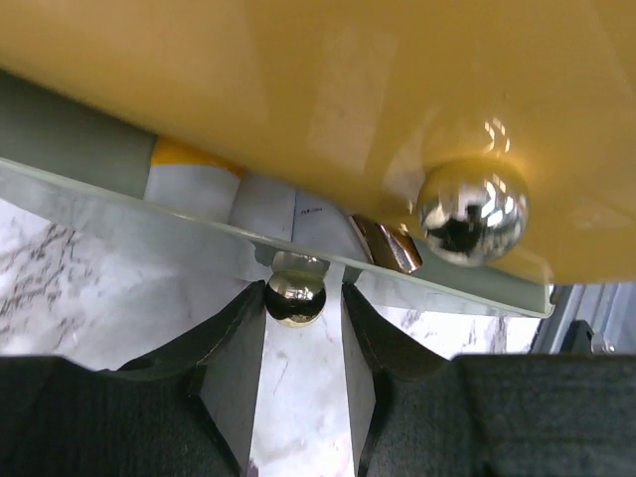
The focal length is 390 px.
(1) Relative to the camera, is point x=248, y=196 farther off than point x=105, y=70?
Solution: yes
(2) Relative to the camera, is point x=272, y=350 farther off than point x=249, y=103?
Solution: yes
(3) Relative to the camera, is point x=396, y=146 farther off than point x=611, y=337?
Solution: no
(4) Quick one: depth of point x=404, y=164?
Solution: ~92 millimetres
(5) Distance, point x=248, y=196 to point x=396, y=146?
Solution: ~59 millimetres
